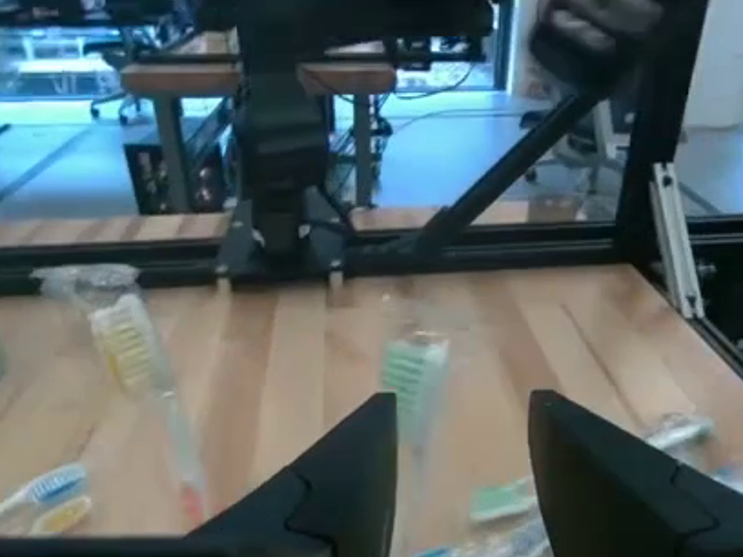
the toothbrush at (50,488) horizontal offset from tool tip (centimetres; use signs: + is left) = 22.3
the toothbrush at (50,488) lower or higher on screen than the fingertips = lower
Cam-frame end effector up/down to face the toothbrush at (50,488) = down
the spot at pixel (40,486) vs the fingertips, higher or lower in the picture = lower
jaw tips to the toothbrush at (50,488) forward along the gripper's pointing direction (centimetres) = 18.7
